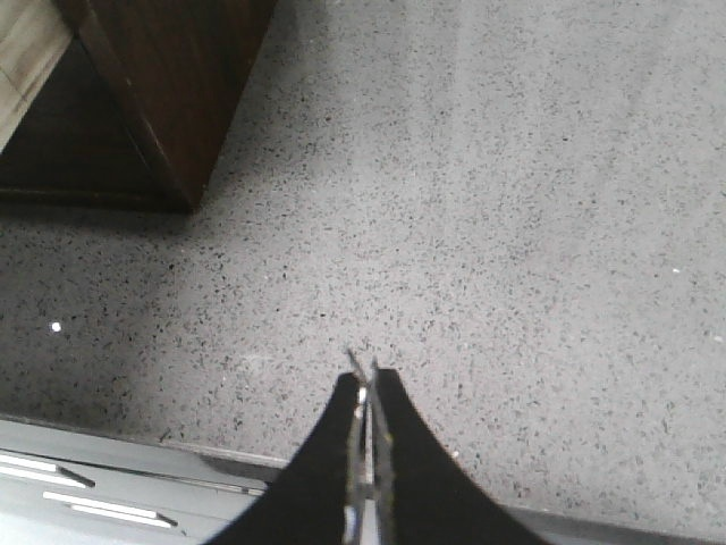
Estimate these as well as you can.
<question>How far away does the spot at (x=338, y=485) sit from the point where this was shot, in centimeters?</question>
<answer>7.5 centimetres or so.</answer>
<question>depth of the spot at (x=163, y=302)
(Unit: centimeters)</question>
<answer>Depth: 29.2 centimetres.</answer>
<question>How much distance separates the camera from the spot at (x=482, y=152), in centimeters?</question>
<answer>Estimated at 33.6 centimetres.</answer>
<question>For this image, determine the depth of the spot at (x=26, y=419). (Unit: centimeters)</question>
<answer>26.2 centimetres.</answer>
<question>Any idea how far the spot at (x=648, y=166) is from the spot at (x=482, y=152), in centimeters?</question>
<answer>That's roughly 9.3 centimetres.</answer>
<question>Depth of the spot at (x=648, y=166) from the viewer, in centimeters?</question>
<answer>It's about 32.0 centimetres away.</answer>
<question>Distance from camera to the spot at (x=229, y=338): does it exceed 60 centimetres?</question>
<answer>no</answer>
